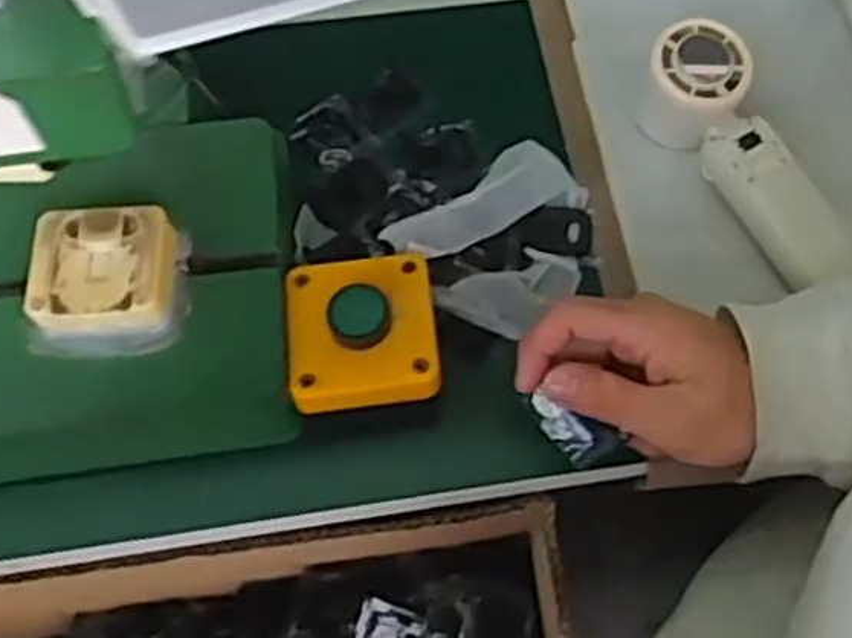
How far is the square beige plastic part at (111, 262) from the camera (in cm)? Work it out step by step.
Edges: (28, 271), (180, 271)
Real size ≈ 7.0 cm
Size in the image = 180 - 28 = 152 px
Focal length ≈ 1010 px
Distance from the camera = focal length × real size / size in the image = 1010 × 7.0 / 152 = 46.5 cm
